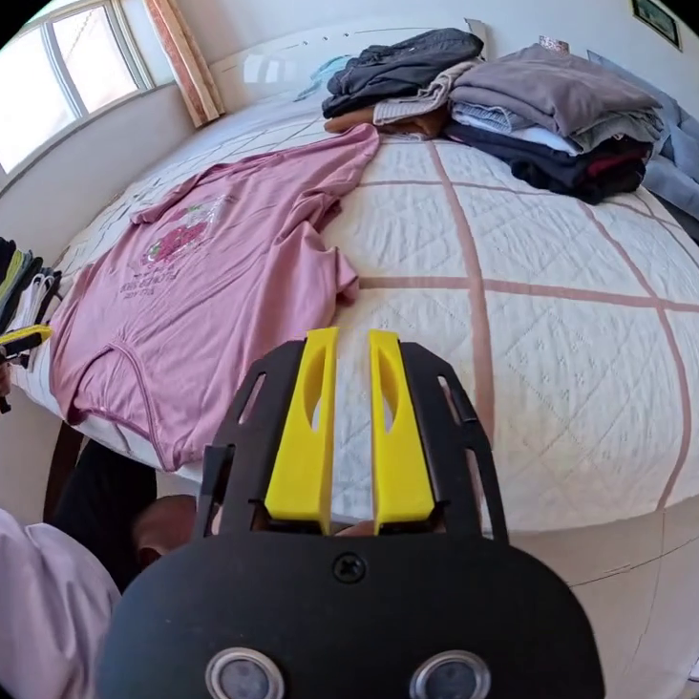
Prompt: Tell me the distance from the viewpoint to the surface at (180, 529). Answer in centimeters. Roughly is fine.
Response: 43

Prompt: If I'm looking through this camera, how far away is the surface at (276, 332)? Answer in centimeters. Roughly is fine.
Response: 21

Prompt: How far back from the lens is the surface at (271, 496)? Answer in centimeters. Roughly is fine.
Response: 6

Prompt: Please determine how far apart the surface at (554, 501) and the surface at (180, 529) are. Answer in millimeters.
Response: 649

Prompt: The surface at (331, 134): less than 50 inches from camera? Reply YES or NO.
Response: YES

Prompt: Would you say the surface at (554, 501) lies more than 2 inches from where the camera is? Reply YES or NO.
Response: YES

